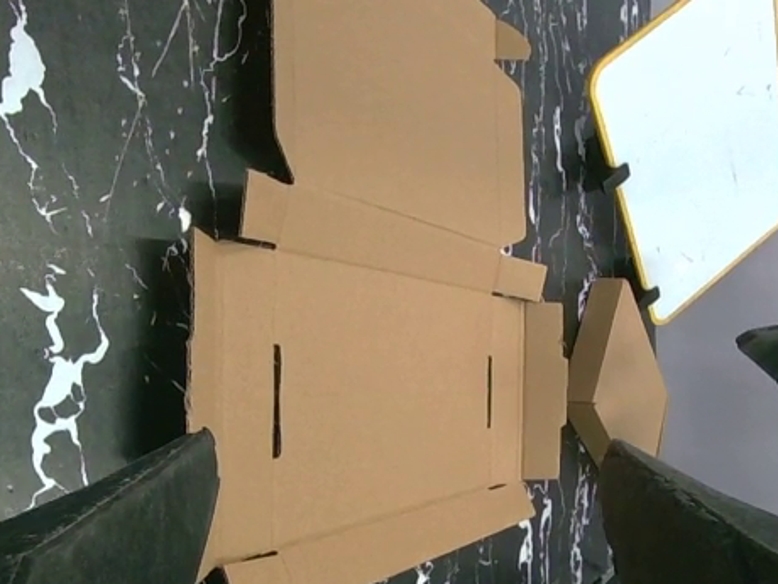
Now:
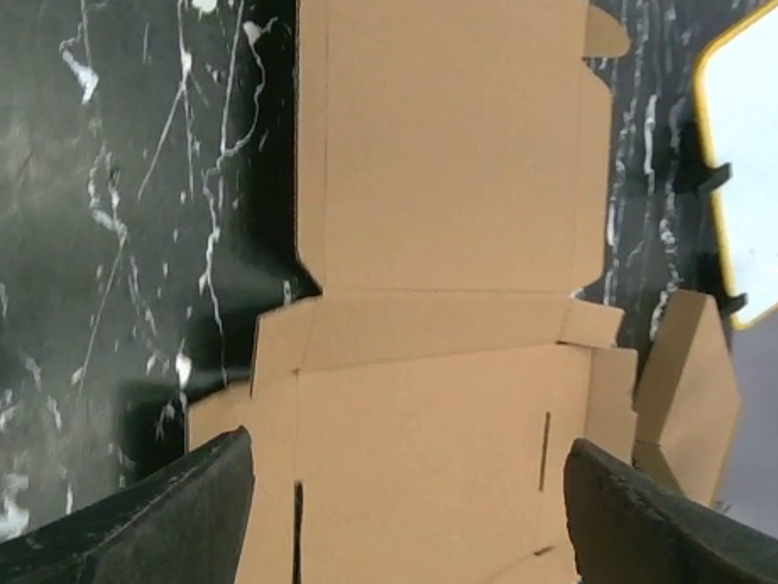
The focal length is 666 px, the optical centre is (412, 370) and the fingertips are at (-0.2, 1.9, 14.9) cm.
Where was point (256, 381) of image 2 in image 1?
[242, 239]
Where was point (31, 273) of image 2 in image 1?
[74, 109]
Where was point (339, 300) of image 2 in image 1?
[308, 192]
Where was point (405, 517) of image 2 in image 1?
[369, 409]
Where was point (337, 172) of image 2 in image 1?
[303, 93]
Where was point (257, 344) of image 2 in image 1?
[244, 205]
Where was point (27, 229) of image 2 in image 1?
[73, 75]
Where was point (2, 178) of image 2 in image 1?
[57, 32]
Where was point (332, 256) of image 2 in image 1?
[301, 155]
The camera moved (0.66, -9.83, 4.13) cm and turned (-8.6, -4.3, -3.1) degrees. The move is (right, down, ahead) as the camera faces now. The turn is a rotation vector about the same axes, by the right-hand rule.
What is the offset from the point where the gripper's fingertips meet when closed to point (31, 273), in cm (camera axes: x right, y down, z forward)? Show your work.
Same point in image 1: (74, 109)
Lens distortion: small
Corrected for the turn = (74, 109) rotated by (8.6, 4.3, 3.1) degrees = (130, -21)
Disparity in y = -21 - 273 = -294 px
Pixels from centre = -21 - 370 = -391 px
Depth = (focal length * move down - pixels from centre * move ahead) / disparity = (666 * (-9.83) - (-391) * 4.13) / (-294) = (-6546.78 - (-1614.83)) / (-294) = -4931.95 / (-294) = 16.8 cm
Right of the camera = (x - centre x) * depth / focal length = (31 - 412) * 16.8 / 666 = -9.6 cm
Down from the camera = (y - centre y) * depth / focal length = (273 - 370) * 16.8 / 666 = -2.4 cm
Offset = (right, down, depth) - fingertips = (-9.6, -2.4, 16.8) - (-0.2, 1.9, 14.9) = (-9.4, -4.3, 1.9) cm
Is that point where the fingertips would close? no
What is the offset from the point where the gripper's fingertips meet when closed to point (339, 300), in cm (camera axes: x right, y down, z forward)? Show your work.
Same point in image 1: (308, 192)
Lens distortion: small
Corrected for the turn = (308, 192) rotated by (8.6, 4.3, 3.1) degrees = (368, 77)
Disparity in y = 77 - 300 = -223 px
Pixels from centre = 77 - 370 = -293 px
Depth = (focal length * move down - pixels from centre * move ahead) / disparity = (666 * (-9.83) - (-293) * 4.13) / (-223) = (-6546.78 - (-1210.09)) / (-223) = -5336.69 / (-223) = 23.9 cm
Right of the camera = (x - centre x) * depth / focal length = (339 - 412) * 23.9 / 666 = -2.6 cm
Down from the camera = (y - centre y) * depth / focal length = (300 - 370) * 23.9 / 666 = -2.5 cm
Offset = (right, down, depth) - fingertips = (-2.6, -2.5, 23.9) - (-0.2, 1.9, 14.9) = (-2.4, -4.4, 9.0) cm
Is that point where the fingertips would close? no
